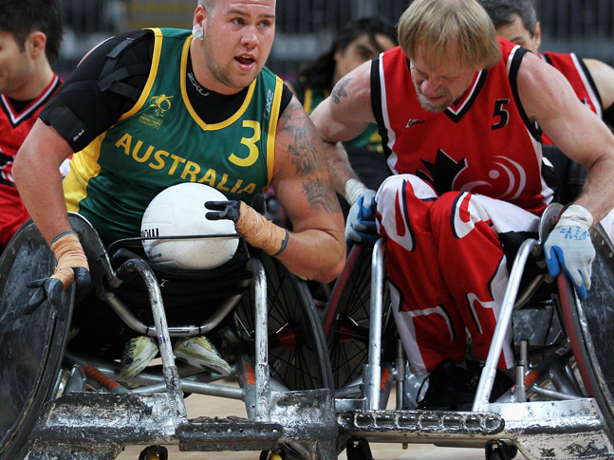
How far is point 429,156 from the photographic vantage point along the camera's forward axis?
826 cm

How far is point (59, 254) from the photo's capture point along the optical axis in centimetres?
736

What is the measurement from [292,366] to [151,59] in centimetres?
108

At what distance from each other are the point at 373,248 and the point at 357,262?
136mm

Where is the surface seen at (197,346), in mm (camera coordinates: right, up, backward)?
(-330, -353, -7868)

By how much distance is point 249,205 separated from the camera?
26.5 ft

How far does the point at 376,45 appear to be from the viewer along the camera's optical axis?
1322 cm

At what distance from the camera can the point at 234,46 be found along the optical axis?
25.3 feet

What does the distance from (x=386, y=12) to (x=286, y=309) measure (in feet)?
67.2

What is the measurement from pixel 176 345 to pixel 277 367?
48cm

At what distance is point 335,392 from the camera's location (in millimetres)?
8569

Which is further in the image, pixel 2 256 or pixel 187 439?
pixel 2 256

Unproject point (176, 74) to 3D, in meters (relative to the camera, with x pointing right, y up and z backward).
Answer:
(-0.40, 0.47, -7.87)

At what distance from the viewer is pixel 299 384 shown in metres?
8.10

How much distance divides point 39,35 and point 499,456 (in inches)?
143

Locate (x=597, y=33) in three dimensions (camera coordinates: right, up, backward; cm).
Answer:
(318, 215, -2850)

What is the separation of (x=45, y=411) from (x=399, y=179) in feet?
4.45

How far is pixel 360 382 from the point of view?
873 cm

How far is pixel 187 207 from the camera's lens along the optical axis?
7447 mm
